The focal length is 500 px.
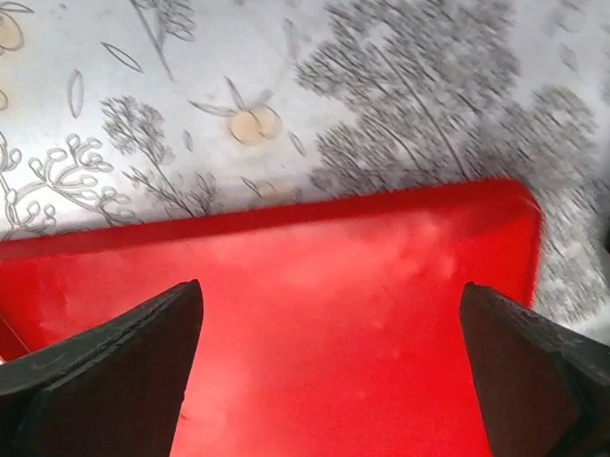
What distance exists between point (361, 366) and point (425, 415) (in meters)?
0.049

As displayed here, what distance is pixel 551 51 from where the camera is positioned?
5.11 inches

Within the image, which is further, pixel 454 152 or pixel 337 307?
pixel 337 307

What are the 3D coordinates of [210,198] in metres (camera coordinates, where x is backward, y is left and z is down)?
(-0.162, 0.030, -0.010)

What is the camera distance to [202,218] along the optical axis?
165mm

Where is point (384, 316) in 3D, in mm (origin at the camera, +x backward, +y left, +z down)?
(-192, -31, 35)

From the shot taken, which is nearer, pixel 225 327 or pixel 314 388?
pixel 225 327

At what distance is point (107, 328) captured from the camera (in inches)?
4.06

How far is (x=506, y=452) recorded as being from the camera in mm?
106

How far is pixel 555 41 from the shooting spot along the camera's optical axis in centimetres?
12.8

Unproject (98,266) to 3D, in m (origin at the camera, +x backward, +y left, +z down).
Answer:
(-0.180, 0.073, 0.014)

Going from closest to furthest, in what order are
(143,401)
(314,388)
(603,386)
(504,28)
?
(603,386)
(143,401)
(504,28)
(314,388)

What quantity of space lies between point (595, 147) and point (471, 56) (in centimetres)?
5.2

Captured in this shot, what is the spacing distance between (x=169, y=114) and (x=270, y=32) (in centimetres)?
3.8

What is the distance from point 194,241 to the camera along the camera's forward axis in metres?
0.172

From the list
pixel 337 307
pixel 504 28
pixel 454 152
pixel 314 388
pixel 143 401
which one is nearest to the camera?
pixel 143 401

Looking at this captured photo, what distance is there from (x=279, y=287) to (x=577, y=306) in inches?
4.61

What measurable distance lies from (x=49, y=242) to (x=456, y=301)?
0.146 meters

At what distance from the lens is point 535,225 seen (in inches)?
6.08

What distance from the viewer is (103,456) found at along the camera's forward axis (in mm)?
89

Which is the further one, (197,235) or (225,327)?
(225,327)

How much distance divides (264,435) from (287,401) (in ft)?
0.106

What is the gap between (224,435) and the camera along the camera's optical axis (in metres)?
0.247
